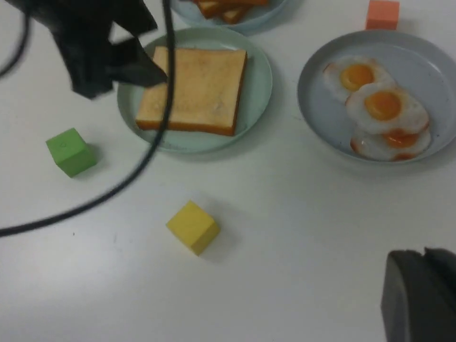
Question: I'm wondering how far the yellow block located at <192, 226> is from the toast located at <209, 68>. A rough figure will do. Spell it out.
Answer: Twenty-one centimetres.

